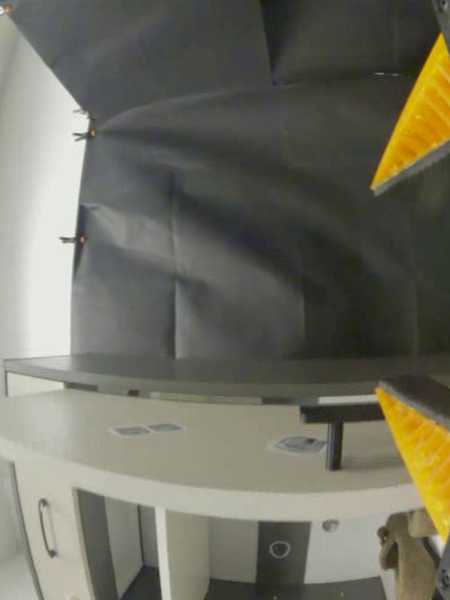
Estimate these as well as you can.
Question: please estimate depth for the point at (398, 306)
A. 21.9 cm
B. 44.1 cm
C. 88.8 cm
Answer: C. 88.8 cm

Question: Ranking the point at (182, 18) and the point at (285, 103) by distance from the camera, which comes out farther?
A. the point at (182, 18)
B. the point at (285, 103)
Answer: B. the point at (285, 103)

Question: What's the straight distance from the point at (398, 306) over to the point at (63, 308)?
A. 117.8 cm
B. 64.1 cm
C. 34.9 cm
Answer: A. 117.8 cm

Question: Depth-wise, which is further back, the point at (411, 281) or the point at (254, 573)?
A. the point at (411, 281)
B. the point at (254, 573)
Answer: A. the point at (411, 281)

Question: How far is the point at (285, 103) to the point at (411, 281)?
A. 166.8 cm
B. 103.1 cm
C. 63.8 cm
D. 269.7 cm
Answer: C. 63.8 cm

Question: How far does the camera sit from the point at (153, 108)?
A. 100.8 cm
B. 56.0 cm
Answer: A. 100.8 cm

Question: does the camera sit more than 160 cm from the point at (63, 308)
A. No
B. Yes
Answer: A. No

